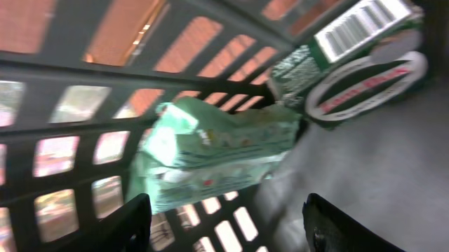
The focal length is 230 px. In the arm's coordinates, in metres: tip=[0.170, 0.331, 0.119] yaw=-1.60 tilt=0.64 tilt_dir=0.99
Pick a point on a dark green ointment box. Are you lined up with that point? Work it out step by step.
Dark green ointment box: at (359, 65)
Spot straight below the gripper: (294, 154)
Offset right in the image ≈ 0.043 m
Offset up in the image ≈ 0.060 m
Image right, in the arm's axes = (cos(yaw), sin(yaw)) = (cos(-1.60), sin(-1.60)) = (-0.029, -1.000)
Image up, in the arm's axes = (-sin(yaw), cos(yaw)) = (1.000, -0.029)
Move = offset right * image right + offset up * image up = 0.043 * (-0.029, -1.000) + 0.060 * (1.000, -0.029) = (0.059, -0.045) m
Target = tip + move = (0.170, 0.331) + (0.059, -0.045) = (0.229, 0.286) m
Length of the move = sqrt(0.059^2 + (-0.045)^2) = 0.074 m
Lined up (within 0.02 m)? 0.074 >= 0.02, so no
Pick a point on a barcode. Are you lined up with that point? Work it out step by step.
Barcode: at (373, 15)
Spot straight below the gripper: (294, 154)
Offset right in the image ≈ 0.047 m
Offset up in the image ≈ 0.079 m
Image right, in the arm's axes = (cos(yaw), sin(yaw)) = (cos(-1.60), sin(-1.60)) = (-0.029, -1.000)
Image up, in the arm's axes = (-sin(yaw), cos(yaw)) = (1.000, -0.029)
Move = offset right * image right + offset up * image up = 0.047 * (-0.029, -1.000) + 0.079 * (1.000, -0.029) = (0.078, -0.049) m
Target = tip + move = (0.170, 0.331) + (0.078, -0.049) = (0.248, 0.282) m
Length of the move = sqrt(0.078^2 + (-0.049)^2) = 0.092 m
Lined up (within 0.02 m)? 0.092 >= 0.02, so no
